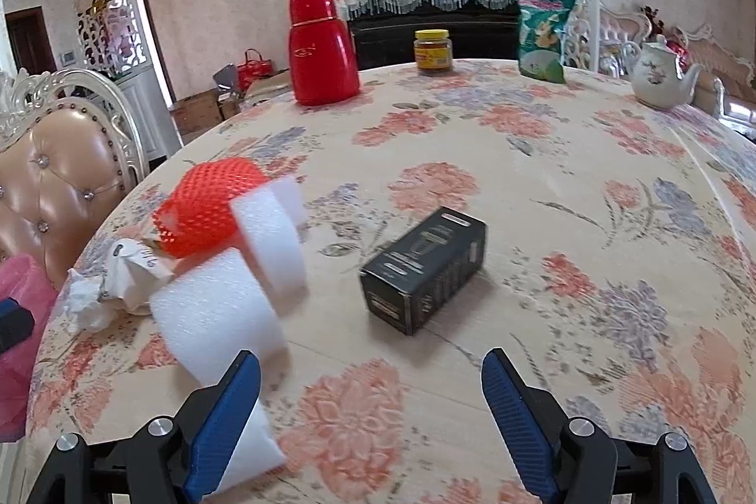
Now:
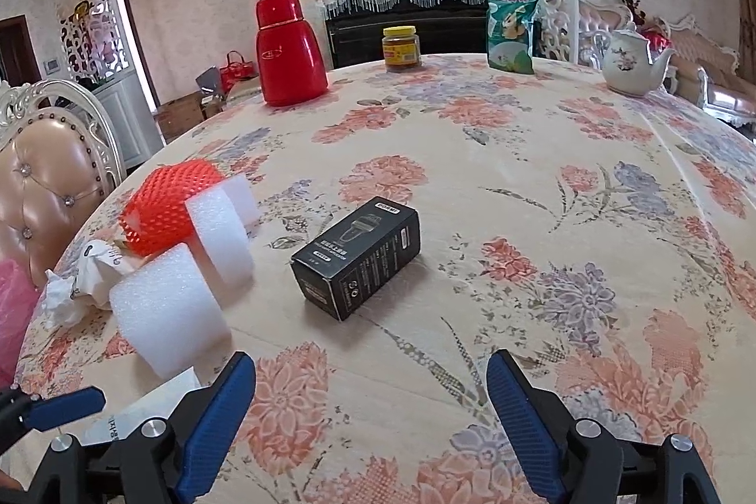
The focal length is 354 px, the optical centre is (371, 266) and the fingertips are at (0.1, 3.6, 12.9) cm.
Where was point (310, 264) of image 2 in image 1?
[384, 277]
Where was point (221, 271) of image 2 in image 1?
[271, 279]
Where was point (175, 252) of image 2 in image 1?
[226, 258]
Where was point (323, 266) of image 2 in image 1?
[399, 280]
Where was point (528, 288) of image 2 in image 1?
[589, 304]
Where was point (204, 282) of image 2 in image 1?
[262, 294]
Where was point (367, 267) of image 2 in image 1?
[440, 281]
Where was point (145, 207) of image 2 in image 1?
[186, 206]
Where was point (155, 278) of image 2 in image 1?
[204, 287]
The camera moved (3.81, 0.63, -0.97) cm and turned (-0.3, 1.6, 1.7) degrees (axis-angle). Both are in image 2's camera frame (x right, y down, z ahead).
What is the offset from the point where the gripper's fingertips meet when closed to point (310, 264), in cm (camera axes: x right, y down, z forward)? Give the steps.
Match in image 1: (384, 277)
Lens distortion: small
Without the rotation = (384, 277) rotated by (0.3, -1.6, -1.7) degrees = (374, 275)
Shift in x = 374 - 310 = 64 px
Pixels from centre = 374 - 371 = 3 px
Depth = (focal length * move right - pixels from centre * move ahead) / shift = (354 * 3.81 - 3 * (-0.97)) / 64 = (1348.74 - (-2.91)) / 64 = 1351.65 / 64 = 21.1 cm
Right of the camera = (x - centre x) * depth / focal length = (310 - 371) * 21.1 / 354 = -3.6 cm
Down from the camera = (y - centre y) * depth / focal length = (264 - 266) * 21.1 / 354 = -0.1 cm
Offset = (right, down, depth) - fingertips = (-3.6, -0.1, 21.1) - (0.1, 3.6, 12.9) = (-3.7, -3.7, 8.2) cm
Would closing now pinch that exact spot? no
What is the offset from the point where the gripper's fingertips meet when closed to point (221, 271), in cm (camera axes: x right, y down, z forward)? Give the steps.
Match in image 1: (271, 279)
Lens distortion: too large to triangulate
Estimated depth ~ 25.2 cm
Right of the camera ~ -11.4 cm
Down from the camera ~ 0.4 cm
Offset = (right, down, depth) - fingertips = (-11.4, 0.4, 25.2) - (0.1, 3.6, 12.9) = (-11.5, -3.2, 12.3) cm
Would closing now pinch that exact spot? no
